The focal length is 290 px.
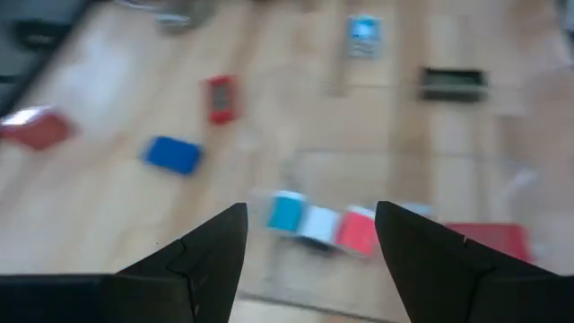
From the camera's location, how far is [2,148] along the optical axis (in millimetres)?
401

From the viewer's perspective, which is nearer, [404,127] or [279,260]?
[279,260]

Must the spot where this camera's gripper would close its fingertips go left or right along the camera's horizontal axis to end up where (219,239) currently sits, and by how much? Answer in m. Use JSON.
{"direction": "left", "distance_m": 0.028}

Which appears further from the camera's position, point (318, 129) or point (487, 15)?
point (487, 15)

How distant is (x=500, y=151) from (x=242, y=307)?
0.280 m

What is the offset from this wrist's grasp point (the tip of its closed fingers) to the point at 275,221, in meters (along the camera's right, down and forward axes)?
(-0.021, 0.029, 0.136)

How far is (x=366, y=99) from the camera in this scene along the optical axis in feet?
1.099

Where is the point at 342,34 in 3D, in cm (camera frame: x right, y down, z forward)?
(7.3, -17.7, 39.5)

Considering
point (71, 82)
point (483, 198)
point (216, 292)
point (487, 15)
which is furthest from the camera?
point (71, 82)

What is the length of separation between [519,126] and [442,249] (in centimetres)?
29.5

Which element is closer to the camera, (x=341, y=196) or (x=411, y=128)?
(x=341, y=196)

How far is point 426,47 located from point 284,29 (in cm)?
19.5

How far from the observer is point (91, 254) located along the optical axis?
29.9cm

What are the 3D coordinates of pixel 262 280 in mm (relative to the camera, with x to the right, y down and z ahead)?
(-24, 104, 258)

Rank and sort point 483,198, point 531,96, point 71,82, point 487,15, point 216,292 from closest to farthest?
point 216,292
point 483,198
point 531,96
point 487,15
point 71,82

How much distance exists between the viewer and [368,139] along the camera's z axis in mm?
309

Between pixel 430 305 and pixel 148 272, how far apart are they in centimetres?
6.8

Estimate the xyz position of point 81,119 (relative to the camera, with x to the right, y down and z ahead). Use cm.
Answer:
(-29.2, -6.2, 40.3)

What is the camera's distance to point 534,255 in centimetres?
23.1

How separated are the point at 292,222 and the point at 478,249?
0.182 m

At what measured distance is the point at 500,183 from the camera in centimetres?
26.2

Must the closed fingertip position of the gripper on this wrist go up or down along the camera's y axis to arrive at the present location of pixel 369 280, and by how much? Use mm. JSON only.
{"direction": "down", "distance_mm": 79}

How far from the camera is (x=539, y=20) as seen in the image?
0.347 meters

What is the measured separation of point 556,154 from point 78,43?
688mm

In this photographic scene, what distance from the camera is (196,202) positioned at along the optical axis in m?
0.308

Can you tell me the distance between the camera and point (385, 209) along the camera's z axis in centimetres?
9.9

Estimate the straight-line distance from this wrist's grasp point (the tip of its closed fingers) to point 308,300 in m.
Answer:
0.165
